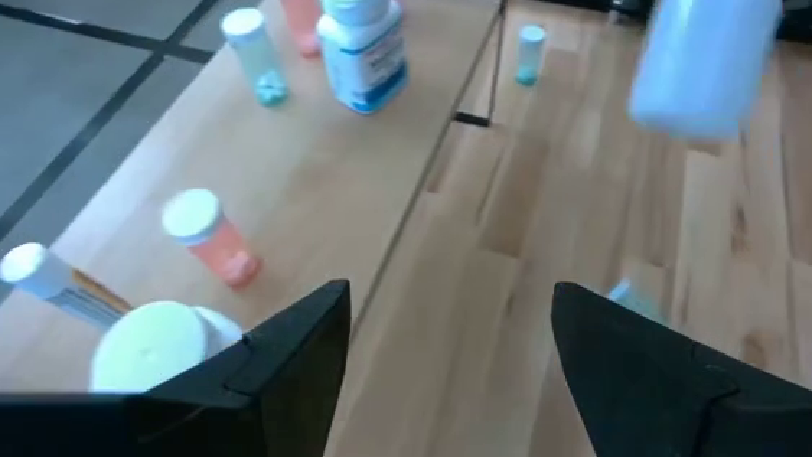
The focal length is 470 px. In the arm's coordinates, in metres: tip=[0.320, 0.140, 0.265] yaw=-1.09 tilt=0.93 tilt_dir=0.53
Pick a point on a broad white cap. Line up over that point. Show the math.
Broad white cap: pixel (163, 348)
Where the gripper would land: (460, 455)
Offset right in the image: about -0.101 m
Offset up in the image: about 0.008 m
Image right, in the arm's axes = (cos(yaw), sin(yaw)) = (cos(-1.09), sin(-1.09)) = (0.462, -0.887)
Image up, in the arm's axes = (-sin(yaw), cos(yaw)) = (0.887, 0.462)
Move = offset right * image right + offset up * image up = -0.101 * (0.462, -0.887) + 0.008 * (0.887, 0.462) = (-0.040, 0.093) m
Target = tip + move = (0.320, 0.140) + (-0.040, 0.093) = (0.280, 0.233) m
Length of the move = sqrt((-0.040)^2 + 0.093^2) = 0.101 m
Lined up before moving (within 0.02 m)? 0.101 >= 0.02, so no
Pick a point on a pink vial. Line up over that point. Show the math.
Pink vial: pixel (296, 0)
Where the gripper would land: (460, 455)
Offset right in the image: about -0.100 m
Offset up in the image: about 0.260 m
Image right, in the arm's axes = (cos(yaw), sin(yaw)) = (cos(-1.09), sin(-1.09)) = (0.462, -0.887)
Image up, in the arm's axes = (-sin(yaw), cos(yaw)) = (0.887, 0.462)
Move = offset right * image right + offset up * image up = -0.100 * (0.462, -0.887) + 0.260 * (0.887, 0.462) = (0.184, 0.209) m
Target = tip + move = (0.320, 0.140) + (0.184, 0.209) = (0.504, 0.349) m
Length of the move = sqrt(0.184^2 + 0.209^2) = 0.278 m
Lined up before moving (within 0.02 m)? 0.278 >= 0.02, so no
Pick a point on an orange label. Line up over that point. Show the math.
Orange label: pixel (100, 289)
Where the gripper would land: (460, 455)
Offset right in the image: about -0.173 m
Offset up in the image: about 0.053 m
Image right, in the arm's axes = (cos(yaw), sin(yaw)) = (cos(-1.09), sin(-1.09)) = (0.462, -0.887)
Image up, in the arm's axes = (-sin(yaw), cos(yaw)) = (0.887, 0.462)
Move = offset right * image right + offset up * image up = -0.173 * (0.462, -0.887) + 0.053 * (0.887, 0.462) = (-0.033, 0.178) m
Target = tip + move = (0.320, 0.140) + (-0.033, 0.178) = (0.287, 0.318) m
Length of the move = sqrt((-0.033)^2 + 0.178^2) = 0.181 m
Lined up before moving (within 0.02 m)? 0.181 >= 0.02, so no
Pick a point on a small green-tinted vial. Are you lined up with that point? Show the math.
Small green-tinted vial: pixel (254, 55)
Where the gripper would land: (460, 455)
Offset right in the image: about -0.122 m
Offset up in the image: about 0.213 m
Image right, in the arm's axes = (cos(yaw), sin(yaw)) = (cos(-1.09), sin(-1.09)) = (0.462, -0.887)
Image up, in the arm's axes = (-sin(yaw), cos(yaw)) = (0.887, 0.462)
Move = offset right * image right + offset up * image up = -0.122 * (0.462, -0.887) + 0.213 * (0.887, 0.462) = (0.133, 0.207) m
Target = tip + move = (0.320, 0.140) + (0.133, 0.207) = (0.453, 0.347) m
Length of the move = sqrt(0.133^2 + 0.207^2) = 0.246 m
Lined up (within 0.02 m)? 0.246 >= 0.02, so no
